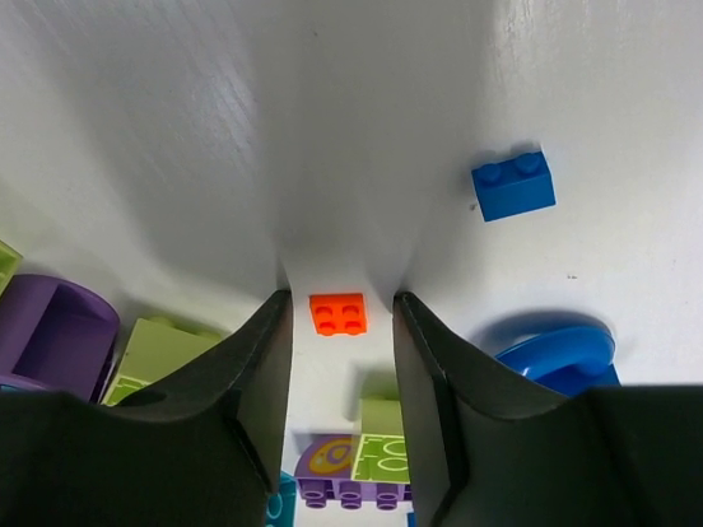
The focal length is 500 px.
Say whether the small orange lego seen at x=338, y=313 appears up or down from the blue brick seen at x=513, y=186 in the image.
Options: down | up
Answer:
down
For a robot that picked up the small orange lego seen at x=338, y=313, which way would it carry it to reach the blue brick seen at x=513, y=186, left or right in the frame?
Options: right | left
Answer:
right
